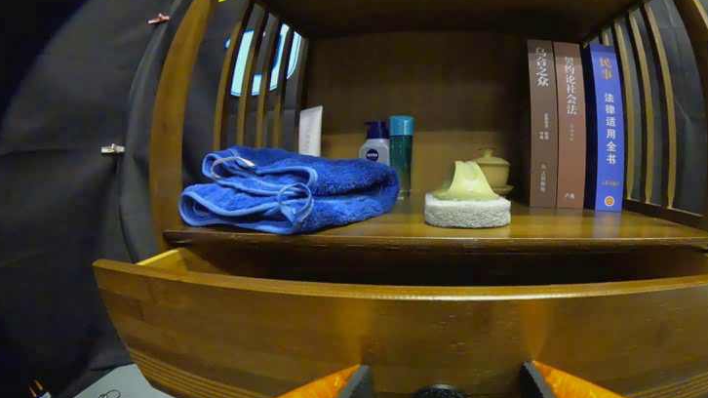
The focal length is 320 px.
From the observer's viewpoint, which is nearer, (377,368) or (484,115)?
(377,368)

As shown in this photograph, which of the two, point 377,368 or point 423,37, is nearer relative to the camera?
point 377,368

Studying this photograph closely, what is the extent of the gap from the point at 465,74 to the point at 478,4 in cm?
15.8

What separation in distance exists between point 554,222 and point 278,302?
9.68 inches

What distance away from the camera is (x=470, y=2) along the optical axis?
39.4 cm

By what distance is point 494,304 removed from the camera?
11.7 cm

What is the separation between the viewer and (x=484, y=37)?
1.618 ft

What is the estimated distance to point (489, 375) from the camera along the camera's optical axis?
0.118m

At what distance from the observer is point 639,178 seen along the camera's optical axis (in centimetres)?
30.0

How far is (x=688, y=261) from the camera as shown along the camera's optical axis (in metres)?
0.156

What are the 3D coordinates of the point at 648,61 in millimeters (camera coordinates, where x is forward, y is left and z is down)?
(254, -360, -243)

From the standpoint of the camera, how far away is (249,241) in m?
0.243

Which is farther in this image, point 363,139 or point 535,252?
point 363,139

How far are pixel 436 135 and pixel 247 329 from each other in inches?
18.80

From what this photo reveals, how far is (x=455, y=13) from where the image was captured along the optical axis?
44.1 cm

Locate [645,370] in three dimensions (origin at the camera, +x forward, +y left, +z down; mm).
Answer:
(92, -150, 104)

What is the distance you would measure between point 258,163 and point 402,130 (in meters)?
0.230

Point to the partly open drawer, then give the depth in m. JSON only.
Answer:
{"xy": [442, 330], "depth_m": 0.124}
